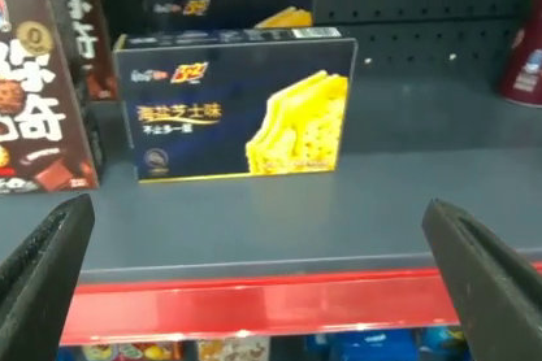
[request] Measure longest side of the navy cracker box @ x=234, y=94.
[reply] 155 millimetres.
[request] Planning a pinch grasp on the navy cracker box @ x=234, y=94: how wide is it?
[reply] 103 millimetres.
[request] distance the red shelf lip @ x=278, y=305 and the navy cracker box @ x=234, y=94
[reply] 145 millimetres.
